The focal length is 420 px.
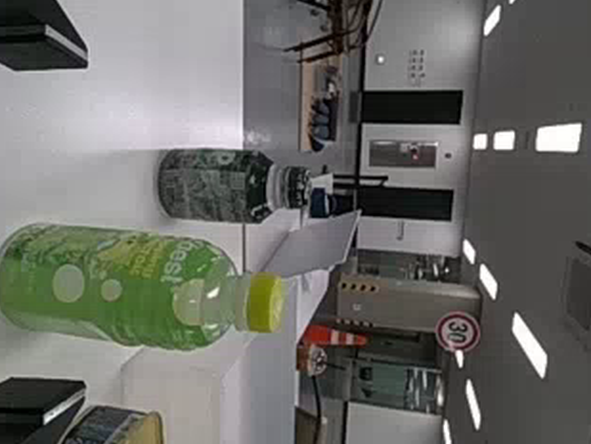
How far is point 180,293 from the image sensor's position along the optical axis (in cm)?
20.4

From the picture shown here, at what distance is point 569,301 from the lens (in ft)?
12.815

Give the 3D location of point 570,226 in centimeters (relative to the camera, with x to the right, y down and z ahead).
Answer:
(269.4, 4.8, 406.2)

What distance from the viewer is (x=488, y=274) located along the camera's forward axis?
6894 mm

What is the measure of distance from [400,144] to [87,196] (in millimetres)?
9777

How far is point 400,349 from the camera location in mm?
10042

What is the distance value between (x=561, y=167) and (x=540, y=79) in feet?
4.947

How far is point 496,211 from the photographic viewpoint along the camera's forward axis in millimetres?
6763

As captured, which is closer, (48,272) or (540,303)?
(48,272)

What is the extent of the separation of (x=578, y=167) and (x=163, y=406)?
4681mm

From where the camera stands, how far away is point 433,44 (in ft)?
29.613

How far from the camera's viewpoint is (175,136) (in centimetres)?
39.6

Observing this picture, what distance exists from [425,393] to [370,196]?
476.9cm

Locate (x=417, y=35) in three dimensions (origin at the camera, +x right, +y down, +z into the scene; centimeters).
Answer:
(267.4, -409.0, 908.2)

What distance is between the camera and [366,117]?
9628 millimetres

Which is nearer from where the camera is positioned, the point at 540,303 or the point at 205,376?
the point at 205,376

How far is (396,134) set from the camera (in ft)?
31.317

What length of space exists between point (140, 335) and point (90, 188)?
0.428 ft

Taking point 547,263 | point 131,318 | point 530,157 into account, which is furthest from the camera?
point 530,157

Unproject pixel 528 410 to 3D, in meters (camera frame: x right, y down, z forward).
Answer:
(2.646, 2.144, 4.686)

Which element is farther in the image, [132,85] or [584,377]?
[584,377]

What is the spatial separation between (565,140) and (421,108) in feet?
17.311

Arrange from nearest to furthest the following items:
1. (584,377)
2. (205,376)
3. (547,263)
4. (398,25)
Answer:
(205,376)
(584,377)
(547,263)
(398,25)
